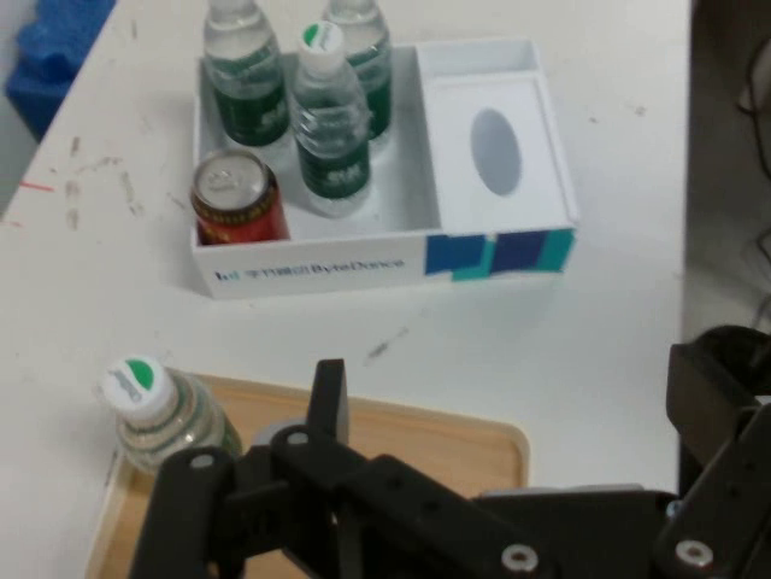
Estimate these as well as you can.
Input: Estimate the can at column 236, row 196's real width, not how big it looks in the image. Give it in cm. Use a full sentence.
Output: The can at column 236, row 196 is roughly 6 centimeters across.
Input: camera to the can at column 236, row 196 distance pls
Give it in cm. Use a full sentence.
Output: From where the picture was taken, the can at column 236, row 196 is about 52 centimeters away.
